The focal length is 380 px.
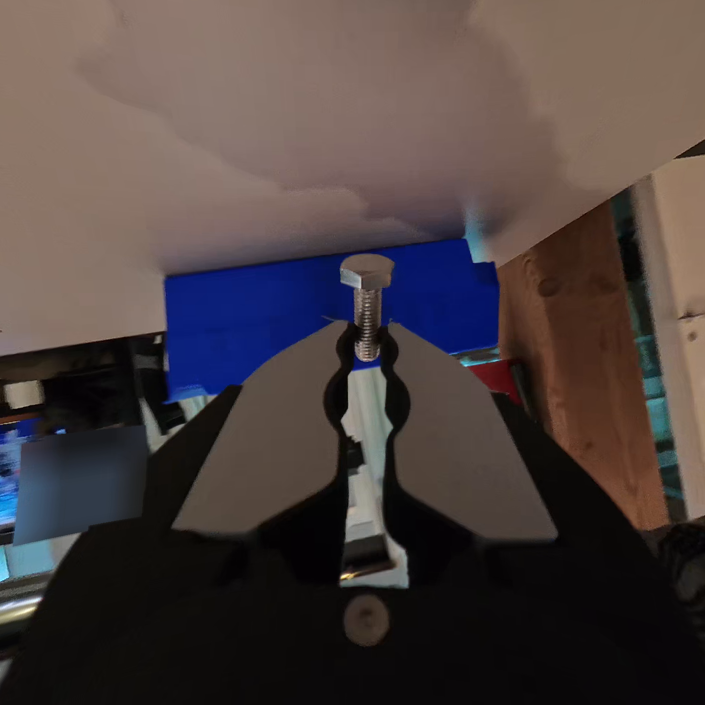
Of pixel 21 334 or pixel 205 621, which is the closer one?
pixel 205 621

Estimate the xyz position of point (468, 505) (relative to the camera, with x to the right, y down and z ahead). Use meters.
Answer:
(0.021, 0.027, 0.067)

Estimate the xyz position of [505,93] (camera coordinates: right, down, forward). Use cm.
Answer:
(6.3, -10.5, 15.4)

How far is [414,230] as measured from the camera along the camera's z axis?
30.7cm

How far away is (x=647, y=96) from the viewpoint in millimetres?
170

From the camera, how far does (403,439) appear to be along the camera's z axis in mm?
80

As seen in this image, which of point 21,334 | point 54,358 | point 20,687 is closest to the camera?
point 20,687

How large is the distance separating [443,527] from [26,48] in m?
0.159

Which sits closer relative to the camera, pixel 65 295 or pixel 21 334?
pixel 65 295

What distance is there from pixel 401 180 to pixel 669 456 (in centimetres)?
274.8

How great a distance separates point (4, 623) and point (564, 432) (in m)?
5.787

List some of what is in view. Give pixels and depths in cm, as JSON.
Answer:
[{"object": "wooden post", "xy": [572, 368], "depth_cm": 63.0}, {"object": "blue bin", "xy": [259, 319], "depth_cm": 32.2}, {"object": "pale table", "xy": [259, 71], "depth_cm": 12.8}]

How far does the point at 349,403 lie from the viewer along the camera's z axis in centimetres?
483.4

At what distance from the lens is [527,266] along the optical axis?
0.645 m

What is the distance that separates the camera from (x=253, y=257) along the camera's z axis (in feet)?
1.038

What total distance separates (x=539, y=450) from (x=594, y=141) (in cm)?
20.9

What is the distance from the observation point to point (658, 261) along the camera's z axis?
188.0 centimetres

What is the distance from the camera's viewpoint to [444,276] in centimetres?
33.5
